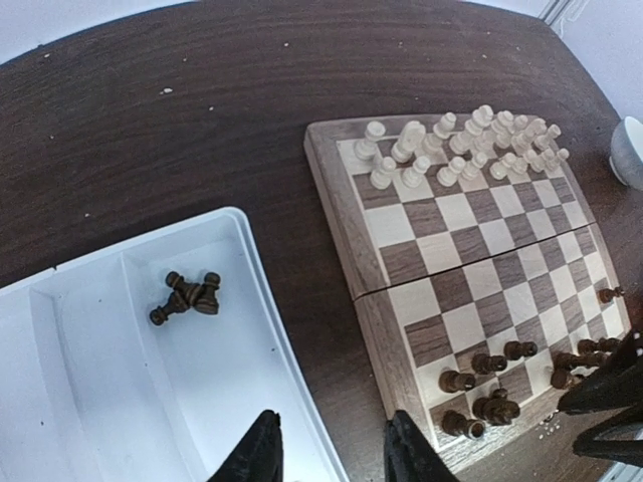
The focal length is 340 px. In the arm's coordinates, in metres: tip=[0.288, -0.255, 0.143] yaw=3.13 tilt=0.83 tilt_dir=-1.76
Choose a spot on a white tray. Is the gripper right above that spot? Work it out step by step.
White tray: pixel (115, 397)
Spot straight below the gripper: (302, 405)
Gap right in the picture ~ -0.128 m
Gap up in the picture ~ -0.010 m, ignoring height (the point only appears above the landing spot because of the viewpoint)
Picture right, in the arm's axes = (cos(yaw), sin(yaw)) = (cos(3.13), sin(3.13)) = (-1.000, 0.012)
Picture up, in the arm's axes = (-sin(yaw), cos(yaw)) = (-0.012, -1.000)
Move = gap right * picture right + gap up * picture up = -0.128 * (-1.000, 0.012) + (-0.010) * (-0.012, -1.000) = (0.128, 0.008) m
New position = tip + move = (0.288, -0.255) + (0.128, 0.008) = (0.416, -0.247) m
Distance to move = sqrt(0.128**2 + 0.008**2) = 0.128 m
Lined up (within 0.02 m)? 0.128 >= 0.02, so no
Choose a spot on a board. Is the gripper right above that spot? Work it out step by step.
Board: pixel (472, 266)
Spot straight below the gripper: (302, 405)
Gap right in the picture ~ 0.127 m
Gap up in the picture ~ 0.095 m
Picture right, in the arm's axes = (cos(yaw), sin(yaw)) = (cos(3.13), sin(3.13)) = (-1.000, 0.012)
Picture up, in the arm's axes = (-sin(yaw), cos(yaw)) = (-0.012, -1.000)
Move = gap right * picture right + gap up * picture up = 0.127 * (-1.000, 0.012) + 0.095 * (-0.012, -1.000) = (-0.128, -0.093) m
New position = tip + move = (0.288, -0.255) + (-0.128, -0.093) = (0.160, -0.348) m
Distance to move = sqrt((-0.128)**2 + (-0.093)**2) = 0.158 m
Lined up (within 0.02 m)? 0.158 >= 0.02, so no
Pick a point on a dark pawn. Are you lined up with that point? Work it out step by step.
Dark pawn: pixel (177, 305)
Spot straight below the gripper: (302, 405)
Gap right in the picture ~ -0.082 m
Gap up in the picture ~ 0.056 m
Picture right, in the arm's axes = (cos(yaw), sin(yaw)) = (cos(3.13), sin(3.13)) = (-1.000, 0.012)
Picture up, in the arm's axes = (-sin(yaw), cos(yaw)) = (-0.012, -1.000)
Move = gap right * picture right + gap up * picture up = -0.082 * (-1.000, 0.012) + 0.056 * (-0.012, -1.000) = (0.081, -0.057) m
New position = tip + move = (0.288, -0.255) + (0.081, -0.057) = (0.369, -0.312) m
Distance to move = sqrt(0.081**2 + (-0.057)**2) = 0.099 m
Lined up (within 0.02 m)? 0.099 >= 0.02, so no
